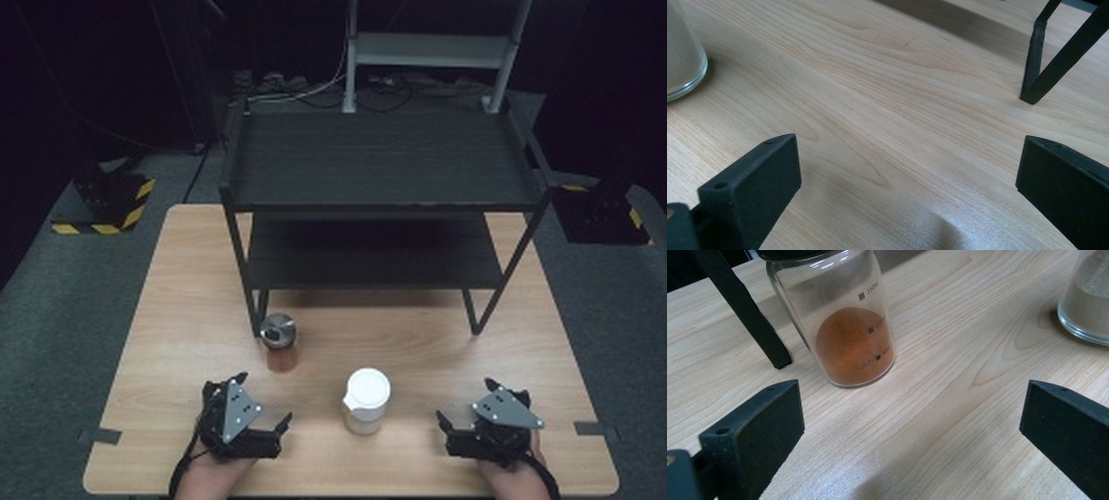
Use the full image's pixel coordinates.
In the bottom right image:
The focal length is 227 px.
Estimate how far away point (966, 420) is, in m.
0.196
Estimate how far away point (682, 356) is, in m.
0.320
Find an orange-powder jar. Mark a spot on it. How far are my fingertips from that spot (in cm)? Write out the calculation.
Where the fingertips would meet: at (907, 390), depth ≈ 11.4 cm
Orange-powder jar: at (844, 328), depth ≈ 18.8 cm
Forward = object depth − fingertip depth = 18.8 − 11.4 = 7.4 cm
Right of the fingertips ≈ -4.6 cm
Down from the fingertips ≈ -4.6 cm
Straight-line distance = √(forward² + right² + down²) = √(7.4² + (-4.6)² + (-4.6)²) = 9.9 cm
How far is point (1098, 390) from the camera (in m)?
0.194
